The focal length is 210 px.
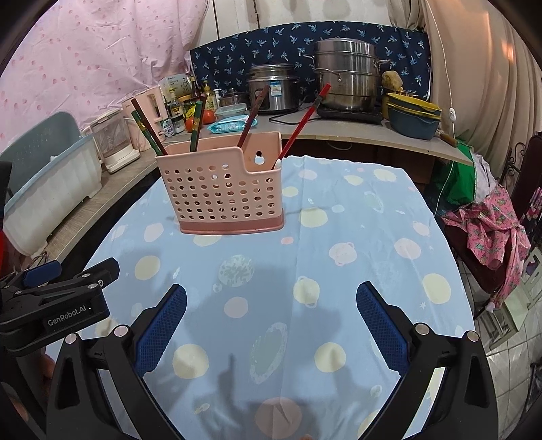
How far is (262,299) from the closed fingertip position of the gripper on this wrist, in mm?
131

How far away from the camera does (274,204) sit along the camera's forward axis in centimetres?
31.8

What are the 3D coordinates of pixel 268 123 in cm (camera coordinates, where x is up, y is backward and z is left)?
(42.5, -78.3, 1.5)

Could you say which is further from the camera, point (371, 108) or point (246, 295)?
point (371, 108)

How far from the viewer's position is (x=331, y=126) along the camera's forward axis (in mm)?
694

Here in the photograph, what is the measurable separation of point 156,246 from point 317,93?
118.2 cm

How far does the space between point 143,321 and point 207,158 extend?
230mm

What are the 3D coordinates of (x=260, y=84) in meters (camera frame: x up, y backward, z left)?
(0.656, -0.803, 0.054)

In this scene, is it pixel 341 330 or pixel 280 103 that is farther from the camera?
pixel 280 103

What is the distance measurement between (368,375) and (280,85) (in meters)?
1.02

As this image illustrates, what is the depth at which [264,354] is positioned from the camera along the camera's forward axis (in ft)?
0.64

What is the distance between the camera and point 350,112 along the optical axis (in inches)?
28.22

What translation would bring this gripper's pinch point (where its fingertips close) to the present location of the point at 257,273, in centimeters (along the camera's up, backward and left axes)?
(-2.5, -14.9, 2.1)

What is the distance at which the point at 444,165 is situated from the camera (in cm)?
63.7

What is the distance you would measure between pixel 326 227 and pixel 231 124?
61.5 centimetres

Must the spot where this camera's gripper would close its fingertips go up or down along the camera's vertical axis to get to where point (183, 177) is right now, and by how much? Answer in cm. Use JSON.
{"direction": "up", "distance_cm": 10.9}

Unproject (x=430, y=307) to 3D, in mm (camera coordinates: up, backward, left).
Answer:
(-105, -201, -206)

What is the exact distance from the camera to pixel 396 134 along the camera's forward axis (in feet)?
2.07

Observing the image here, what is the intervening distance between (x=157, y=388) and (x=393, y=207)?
475 mm

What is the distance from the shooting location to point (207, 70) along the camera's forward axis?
3.401 ft

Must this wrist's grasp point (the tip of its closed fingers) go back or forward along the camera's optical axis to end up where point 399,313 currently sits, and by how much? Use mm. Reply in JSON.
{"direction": "back", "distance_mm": 53}

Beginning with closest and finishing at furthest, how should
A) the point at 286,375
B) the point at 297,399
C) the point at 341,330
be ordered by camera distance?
the point at 297,399
the point at 286,375
the point at 341,330

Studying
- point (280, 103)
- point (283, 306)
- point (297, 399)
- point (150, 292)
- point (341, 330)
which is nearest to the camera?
point (297, 399)

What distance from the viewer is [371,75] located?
0.61 metres

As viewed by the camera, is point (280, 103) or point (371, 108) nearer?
point (371, 108)

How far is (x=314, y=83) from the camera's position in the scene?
0.98 meters

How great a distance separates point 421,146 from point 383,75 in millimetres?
415
